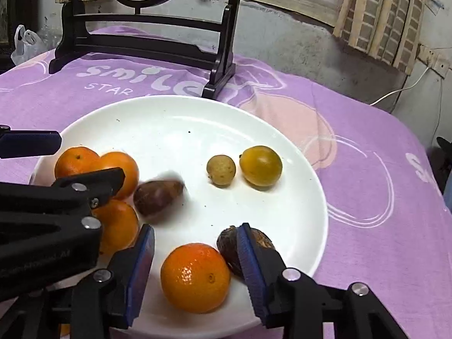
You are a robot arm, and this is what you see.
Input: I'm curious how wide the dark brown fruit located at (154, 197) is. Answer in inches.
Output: The dark brown fruit located at (154, 197): about 0.9 in.
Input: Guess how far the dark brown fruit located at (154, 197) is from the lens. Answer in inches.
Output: It's 6.5 in away.
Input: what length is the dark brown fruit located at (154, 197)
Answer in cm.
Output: Looks like 4.0 cm.
